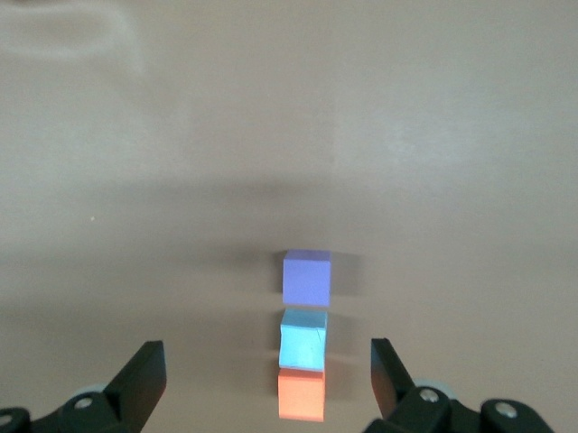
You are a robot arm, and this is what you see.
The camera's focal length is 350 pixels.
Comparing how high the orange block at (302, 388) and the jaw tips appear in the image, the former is lower.
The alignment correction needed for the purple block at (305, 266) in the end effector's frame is 3.2 cm to the right and 3.6 cm down.
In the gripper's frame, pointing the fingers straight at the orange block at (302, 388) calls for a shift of 2.8 cm to the right and 21.0 cm down.
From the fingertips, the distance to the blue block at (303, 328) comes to 31.5 cm.
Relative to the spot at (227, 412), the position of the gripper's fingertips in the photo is higher.
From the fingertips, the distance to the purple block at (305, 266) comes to 28.8 cm.
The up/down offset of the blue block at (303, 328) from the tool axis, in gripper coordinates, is 12.2 cm down.
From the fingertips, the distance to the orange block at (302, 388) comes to 36.1 cm.
